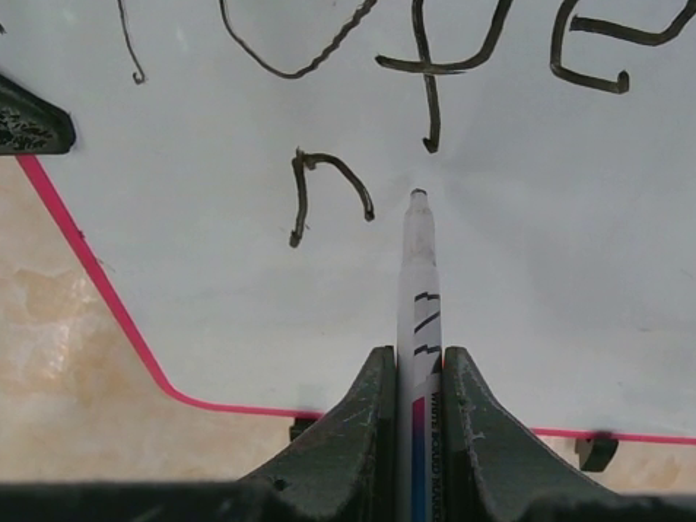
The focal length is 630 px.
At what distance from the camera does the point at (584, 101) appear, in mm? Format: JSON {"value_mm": 157}
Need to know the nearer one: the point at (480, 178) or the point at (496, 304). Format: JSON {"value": "point at (480, 178)"}
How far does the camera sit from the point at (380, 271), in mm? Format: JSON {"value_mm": 227}
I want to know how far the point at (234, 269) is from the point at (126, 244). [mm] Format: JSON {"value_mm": 37}
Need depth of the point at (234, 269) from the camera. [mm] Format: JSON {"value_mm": 236}
